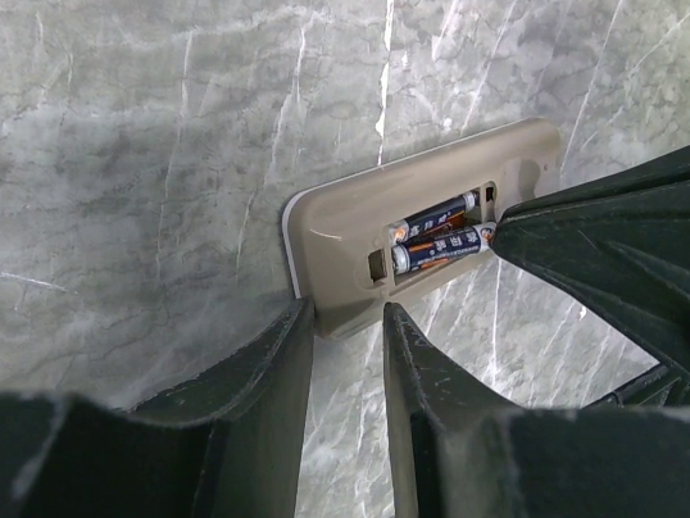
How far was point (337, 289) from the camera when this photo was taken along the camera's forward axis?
0.485 ft

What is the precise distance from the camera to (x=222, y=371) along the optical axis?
0.09 m

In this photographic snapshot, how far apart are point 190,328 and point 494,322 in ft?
0.49

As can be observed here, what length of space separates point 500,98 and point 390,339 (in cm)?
13.8

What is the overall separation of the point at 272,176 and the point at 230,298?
38 millimetres

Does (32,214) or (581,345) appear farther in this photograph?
(581,345)

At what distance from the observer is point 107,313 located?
130 millimetres

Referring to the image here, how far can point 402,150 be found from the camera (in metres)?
0.18

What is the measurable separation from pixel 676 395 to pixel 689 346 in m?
0.32

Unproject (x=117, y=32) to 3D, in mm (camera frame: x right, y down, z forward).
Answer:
(-53, -52, 117)

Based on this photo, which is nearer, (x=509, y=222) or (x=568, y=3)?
(x=509, y=222)

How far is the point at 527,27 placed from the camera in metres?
0.20

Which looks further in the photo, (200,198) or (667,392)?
(667,392)

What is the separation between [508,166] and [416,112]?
0.04m

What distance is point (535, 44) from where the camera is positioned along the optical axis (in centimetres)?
21.0

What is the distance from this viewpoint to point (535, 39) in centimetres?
20.9

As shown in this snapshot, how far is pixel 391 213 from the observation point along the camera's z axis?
0.496 feet

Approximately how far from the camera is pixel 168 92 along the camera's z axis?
12.7 cm

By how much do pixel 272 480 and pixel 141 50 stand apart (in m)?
0.10

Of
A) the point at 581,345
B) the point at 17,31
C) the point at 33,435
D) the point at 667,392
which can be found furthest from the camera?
the point at 667,392

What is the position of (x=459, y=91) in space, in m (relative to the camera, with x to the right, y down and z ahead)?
(0.044, -0.064, 0.189)

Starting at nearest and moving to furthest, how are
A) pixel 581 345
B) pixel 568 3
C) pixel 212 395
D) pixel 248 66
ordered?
pixel 212 395 < pixel 248 66 < pixel 568 3 < pixel 581 345

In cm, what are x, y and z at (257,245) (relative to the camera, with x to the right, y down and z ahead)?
(-2.6, -0.4, 15.2)
